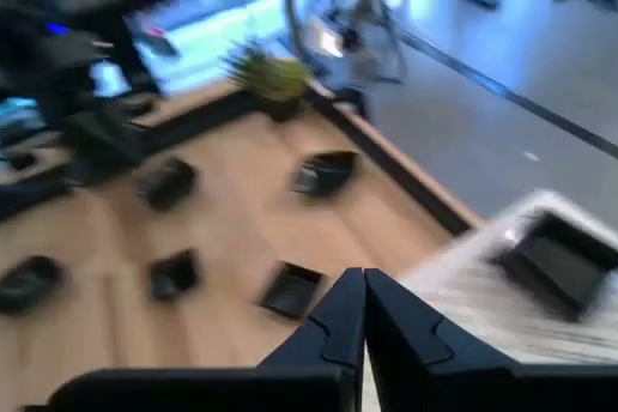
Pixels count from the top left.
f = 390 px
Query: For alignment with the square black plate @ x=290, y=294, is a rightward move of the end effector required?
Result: no
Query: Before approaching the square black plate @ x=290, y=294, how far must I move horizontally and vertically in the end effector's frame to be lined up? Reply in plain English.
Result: Aligning the claw with the square black plate @ x=290, y=294 in the gripper's frame takes 5.7 cm to the left and 18.1 cm down.
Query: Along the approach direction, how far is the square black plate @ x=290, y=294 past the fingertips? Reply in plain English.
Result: Only counting the approach direction, the square black plate @ x=290, y=294 is forward of the fingertip plane by 28.4 cm.
